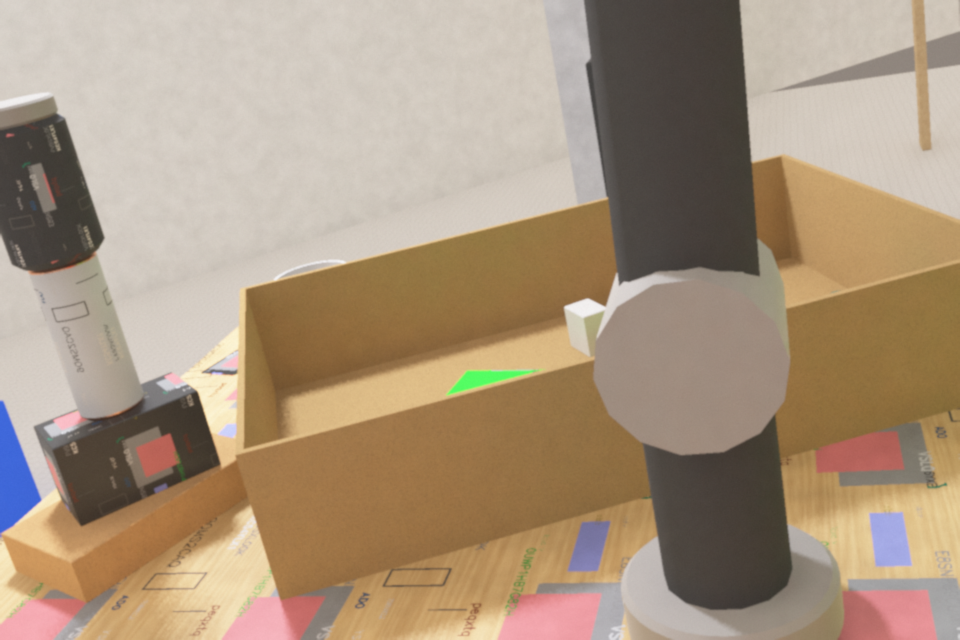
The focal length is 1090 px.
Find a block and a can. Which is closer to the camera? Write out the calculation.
Block: pixel (584, 324), depth ≈ 106.1 cm
Can: pixel (88, 338), depth ≈ 85.7 cm
Depths: 85.7 < 106.1
Closer to the camera: can
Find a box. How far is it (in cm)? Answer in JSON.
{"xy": [121, 532], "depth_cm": 85.4}
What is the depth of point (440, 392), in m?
1.068
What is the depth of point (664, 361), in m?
0.556
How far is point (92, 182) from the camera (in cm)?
395.9
